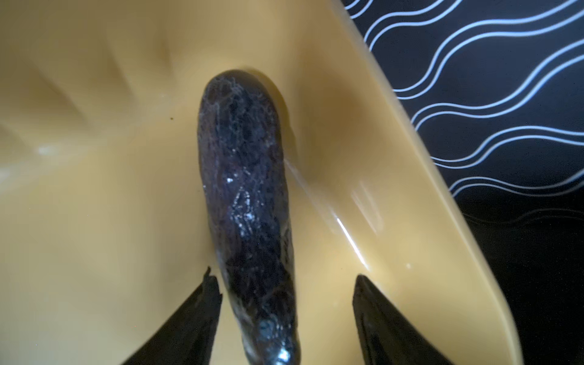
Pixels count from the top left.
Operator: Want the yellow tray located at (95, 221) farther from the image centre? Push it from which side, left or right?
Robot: right
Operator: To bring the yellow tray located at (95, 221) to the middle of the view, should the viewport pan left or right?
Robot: left
